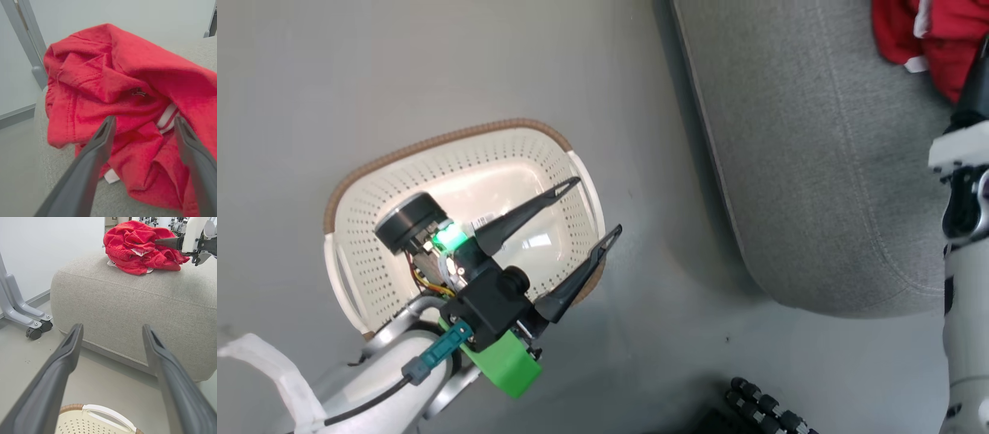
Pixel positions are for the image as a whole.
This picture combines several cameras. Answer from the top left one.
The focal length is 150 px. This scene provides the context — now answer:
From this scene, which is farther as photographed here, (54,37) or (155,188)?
(54,37)

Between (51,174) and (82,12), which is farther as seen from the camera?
(82,12)

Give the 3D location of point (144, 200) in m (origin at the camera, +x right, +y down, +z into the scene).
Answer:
(0.026, 0.068, 0.105)

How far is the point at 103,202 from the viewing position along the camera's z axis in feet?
0.441

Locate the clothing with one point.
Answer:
[133, 90]

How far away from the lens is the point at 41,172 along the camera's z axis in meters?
0.197

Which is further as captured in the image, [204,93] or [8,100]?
[8,100]

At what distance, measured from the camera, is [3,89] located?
0.649 meters

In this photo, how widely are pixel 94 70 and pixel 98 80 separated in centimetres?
1.2

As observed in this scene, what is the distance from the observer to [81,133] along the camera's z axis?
0.118 m

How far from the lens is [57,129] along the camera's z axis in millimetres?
122

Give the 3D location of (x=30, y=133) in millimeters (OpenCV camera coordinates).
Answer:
(-323, 107, 697)

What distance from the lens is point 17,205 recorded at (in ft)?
1.607

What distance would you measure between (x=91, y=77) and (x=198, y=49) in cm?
31.2

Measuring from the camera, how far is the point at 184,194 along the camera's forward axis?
0.087 meters

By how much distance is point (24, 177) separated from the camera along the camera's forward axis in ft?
1.815

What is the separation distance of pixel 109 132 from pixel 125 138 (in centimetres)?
4.1
